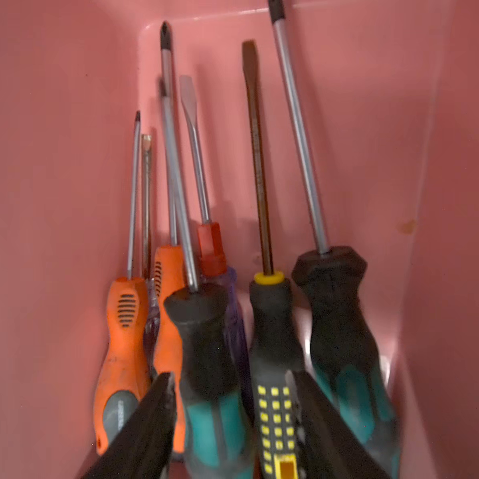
If a crop box centered on the orange screwdriver located at column 125, row 380 were slid until it was centered on the flat-bladed screwdriver located at column 329, row 270, would it slide left or right?
A: right
B: left
A
To make the orange screwdriver located at column 125, row 380 bump the flat-bladed screwdriver located at column 329, row 270 by a sideways shove, should the shove go leftward or rightward, as the camera sees it?
A: leftward
B: rightward
B
Scanning the photo from top to bottom, do you reach the orange screwdriver located at column 125, row 380 after the flat-bladed screwdriver located at column 329, row 270?
A: yes
B: no
A
